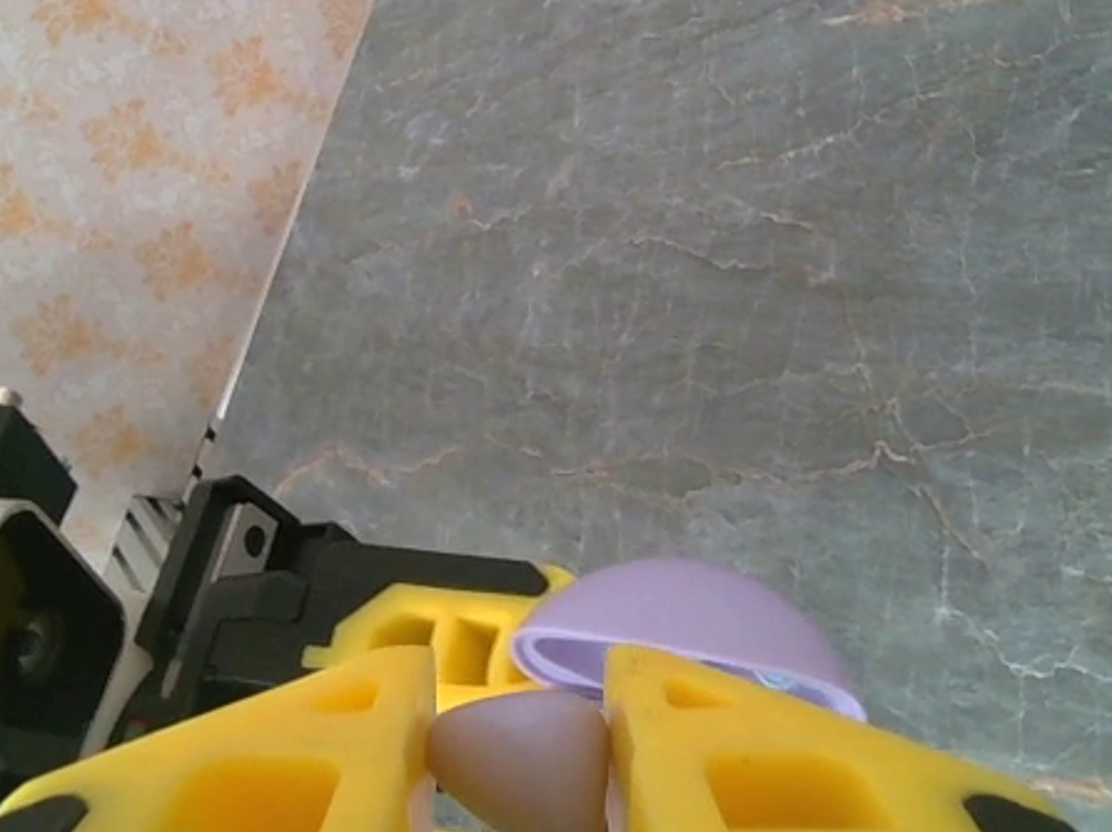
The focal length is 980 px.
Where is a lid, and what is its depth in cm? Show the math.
Location: (691, 624)
Endpoints: (523, 620), (829, 643)
Apparent span = sqrt((829 - 523)^2 + (643 - 620)^2) = 307 px
Actual span: about 4.0 cm
Distance = focal length * actual span / apparent span = 980 * 4.0 / 307 = 12.8 cm
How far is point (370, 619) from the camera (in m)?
0.157
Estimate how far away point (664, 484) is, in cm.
38.1
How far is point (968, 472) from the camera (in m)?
0.299
